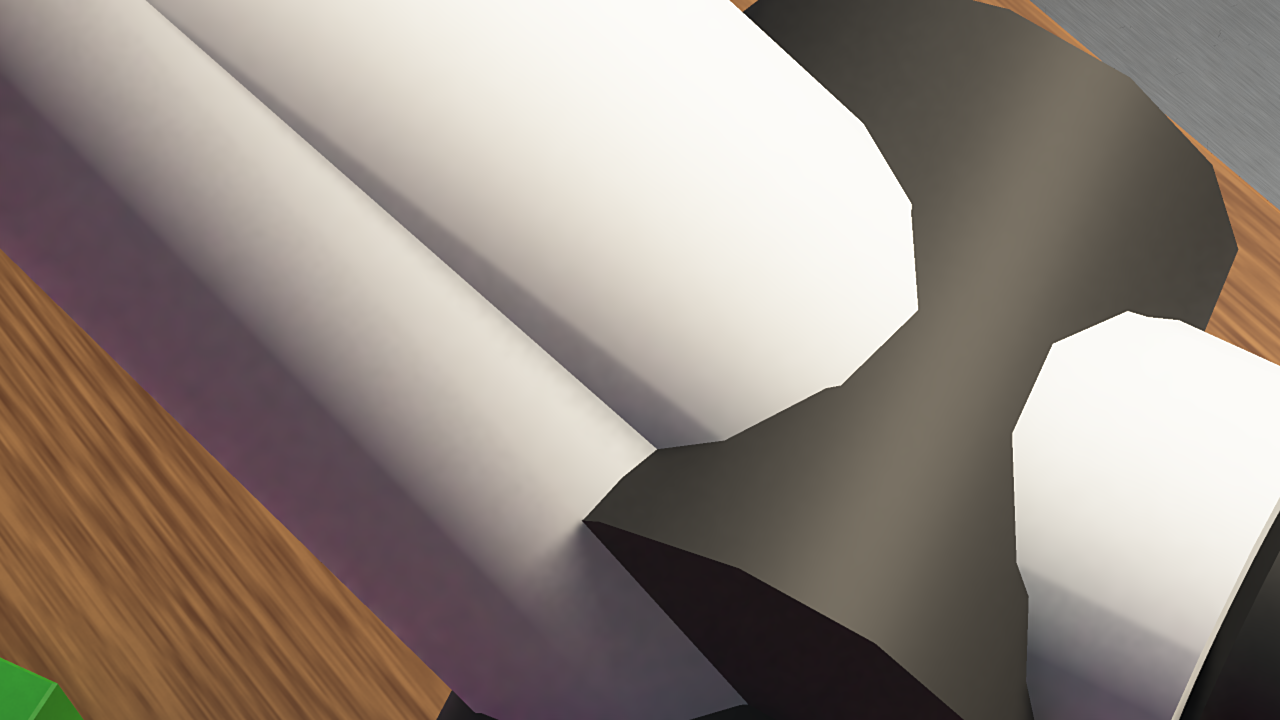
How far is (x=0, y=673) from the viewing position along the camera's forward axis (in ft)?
2.231

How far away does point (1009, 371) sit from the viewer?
40.9 centimetres

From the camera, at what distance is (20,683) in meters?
0.678

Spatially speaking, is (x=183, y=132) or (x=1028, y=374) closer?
(x=183, y=132)

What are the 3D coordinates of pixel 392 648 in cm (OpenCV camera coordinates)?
(-6.2, 7.2, 69.6)

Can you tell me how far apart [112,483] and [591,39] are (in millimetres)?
401

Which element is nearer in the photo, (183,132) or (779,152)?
(183,132)

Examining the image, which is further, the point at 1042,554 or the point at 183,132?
the point at 1042,554

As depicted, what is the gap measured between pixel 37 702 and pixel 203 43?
370 mm

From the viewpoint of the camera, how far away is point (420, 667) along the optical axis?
0.692 m

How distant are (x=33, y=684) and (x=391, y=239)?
349 mm

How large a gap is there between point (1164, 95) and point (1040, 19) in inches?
43.58

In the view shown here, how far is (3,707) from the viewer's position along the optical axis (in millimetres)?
675

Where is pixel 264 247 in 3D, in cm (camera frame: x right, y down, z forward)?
(-4.8, -1.4, 35.6)

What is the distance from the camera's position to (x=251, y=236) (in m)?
0.354

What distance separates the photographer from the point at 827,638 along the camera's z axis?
0.392 metres

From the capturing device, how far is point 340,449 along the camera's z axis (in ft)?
1.249

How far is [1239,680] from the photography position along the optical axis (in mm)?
405

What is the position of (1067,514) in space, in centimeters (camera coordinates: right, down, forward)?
(6.2, 2.3, 40.4)

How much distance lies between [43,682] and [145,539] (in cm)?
5.9

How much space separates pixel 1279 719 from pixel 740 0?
425mm
